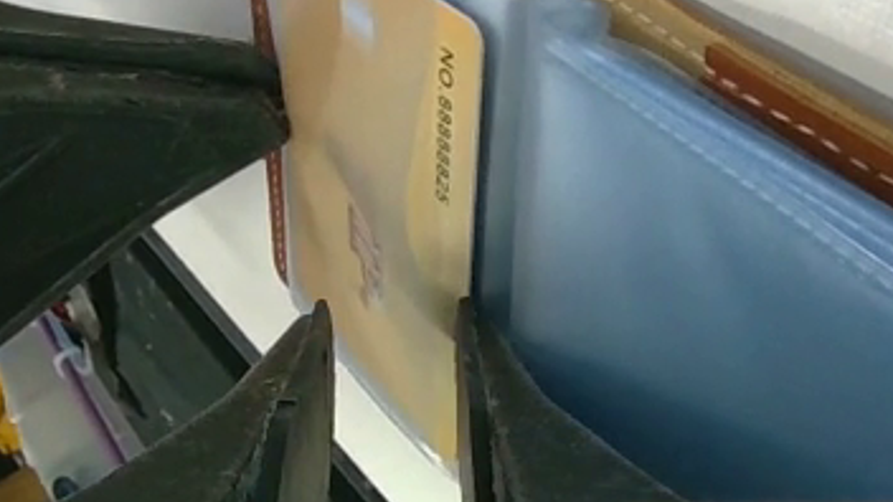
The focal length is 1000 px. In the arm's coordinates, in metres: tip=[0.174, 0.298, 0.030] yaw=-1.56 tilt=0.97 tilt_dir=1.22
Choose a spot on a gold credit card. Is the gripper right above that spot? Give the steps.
Gold credit card: pixel (381, 62)
Going straight down, the gripper lands at: (434, 318)
Offset right in the image ≈ -0.012 m
Offset up in the image ≈ 0.038 m
Image right, in the arm's axes = (cos(yaw), sin(yaw)) = (cos(-1.56), sin(-1.56)) = (0.011, -1.000)
Image up, in the arm's axes = (-sin(yaw), cos(yaw)) = (1.000, 0.011)
Move = offset right × image right + offset up × image up = -0.012 × (0.011, -1.000) + 0.038 × (1.000, 0.011) = (0.038, 0.012) m
Goal = tip + move = (0.174, 0.298) + (0.038, 0.012) = (0.212, 0.310) m
Length of the move = √(0.038² + 0.012²) = 0.040 m
Lined up (within 0.02 m)? 0.040 ≥ 0.02, so no
